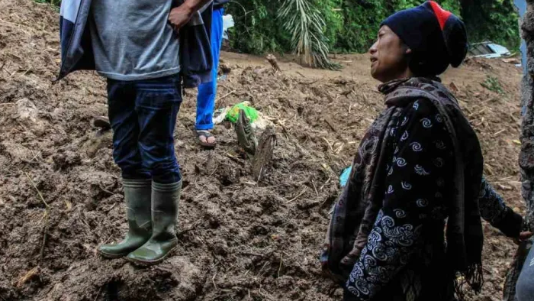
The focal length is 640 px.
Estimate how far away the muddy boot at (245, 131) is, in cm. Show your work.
Endpoints: (240, 109), (252, 154)
True size: about 35.6 cm
Apparent size = sqrt((252 - 240)^2 + (154 - 109)^2) = 47 px
Depth = focal length * true size / apparent size = 640 * 35.6 / 47 = 484.8 cm
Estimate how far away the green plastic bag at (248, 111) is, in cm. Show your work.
Endpoints: (224, 115), (258, 115)
True size: about 28.4 cm
Apparent size = 258 - 224 = 34 px
Depth = focal length * true size / apparent size = 640 * 28.4 / 34 = 534.6 cm
